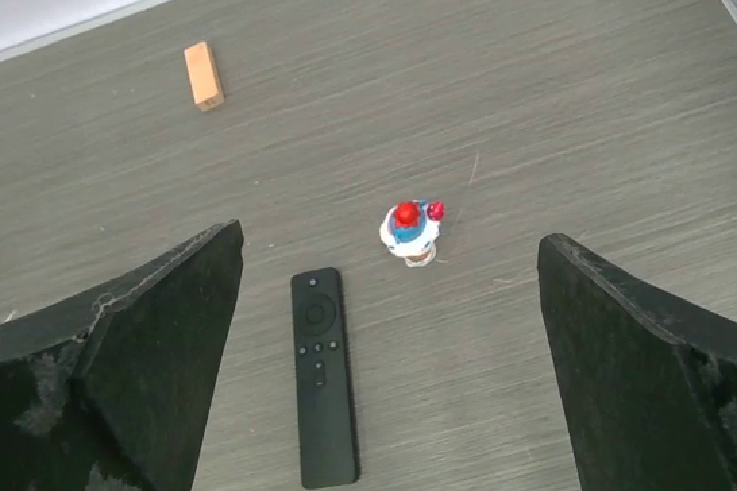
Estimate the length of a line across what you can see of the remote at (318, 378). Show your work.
Actual size ≈ 3.8 cm
Edge pixels: (297, 380), (349, 377)
Apparent size = √((349 − 297)² + (380 − 377)²) = 52 px
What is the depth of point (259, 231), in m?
0.493
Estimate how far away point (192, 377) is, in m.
0.116
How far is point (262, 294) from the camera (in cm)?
46.7
